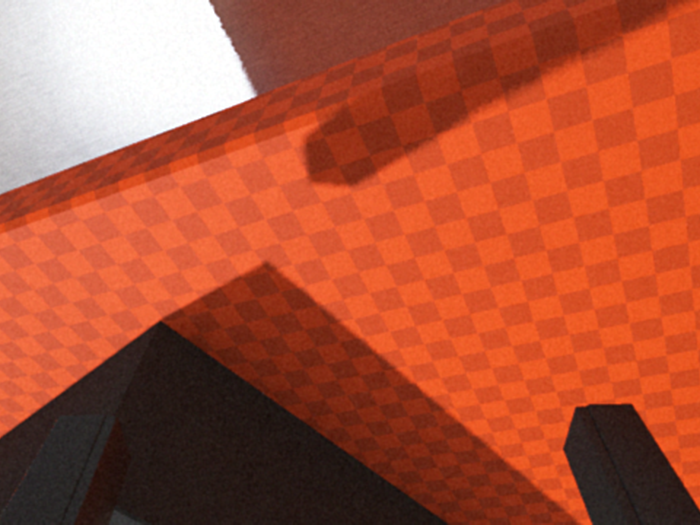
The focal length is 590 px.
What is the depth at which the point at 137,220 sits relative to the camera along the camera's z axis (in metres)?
0.162

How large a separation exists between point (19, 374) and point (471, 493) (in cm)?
17.6

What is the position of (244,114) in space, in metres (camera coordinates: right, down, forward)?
(-0.028, -0.039, 0.157)

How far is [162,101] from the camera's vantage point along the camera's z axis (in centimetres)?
82.0

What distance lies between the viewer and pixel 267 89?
0.794m

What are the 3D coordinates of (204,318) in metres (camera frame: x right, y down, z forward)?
(-0.045, 0.018, 0.184)

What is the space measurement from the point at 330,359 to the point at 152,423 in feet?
0.186

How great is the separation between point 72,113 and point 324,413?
792 mm

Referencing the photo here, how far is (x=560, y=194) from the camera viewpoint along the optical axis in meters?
0.144

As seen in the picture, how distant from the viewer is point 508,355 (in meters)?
0.181

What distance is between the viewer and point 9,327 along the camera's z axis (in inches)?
7.74

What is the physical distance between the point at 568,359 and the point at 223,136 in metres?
0.120

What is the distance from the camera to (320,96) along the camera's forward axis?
0.144 m

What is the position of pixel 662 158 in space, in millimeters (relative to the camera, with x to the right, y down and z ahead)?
(71, -24, 135)

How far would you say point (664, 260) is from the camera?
0.153m

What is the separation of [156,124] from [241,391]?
731 mm

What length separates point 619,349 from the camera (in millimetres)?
175

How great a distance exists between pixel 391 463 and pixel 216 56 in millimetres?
673
